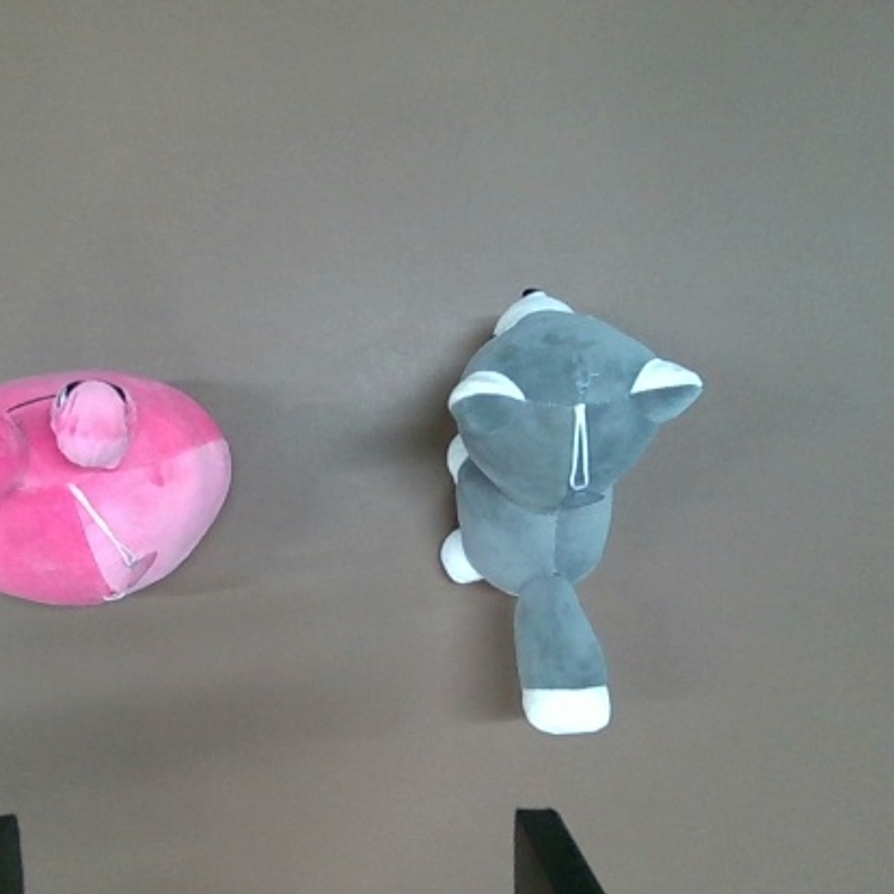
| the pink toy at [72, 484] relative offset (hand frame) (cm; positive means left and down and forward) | (12.3, -4.6, 29.8) |
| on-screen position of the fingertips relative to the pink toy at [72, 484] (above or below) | below |
